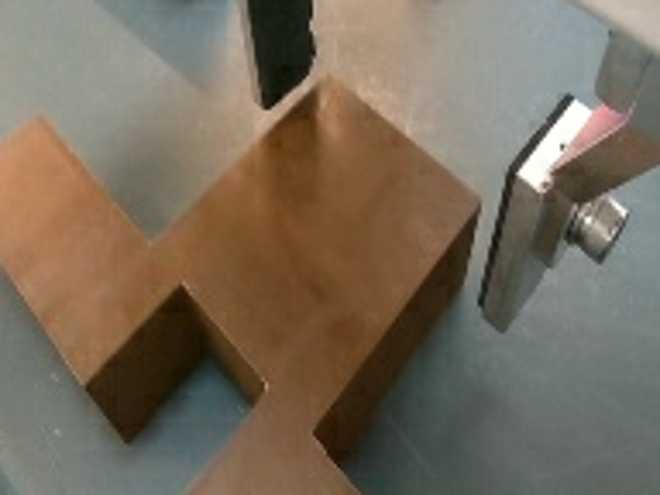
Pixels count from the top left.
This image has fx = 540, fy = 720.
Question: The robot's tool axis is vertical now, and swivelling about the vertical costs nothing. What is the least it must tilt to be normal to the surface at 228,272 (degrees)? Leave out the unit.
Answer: 0

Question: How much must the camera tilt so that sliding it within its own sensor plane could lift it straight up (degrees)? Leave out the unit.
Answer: 53

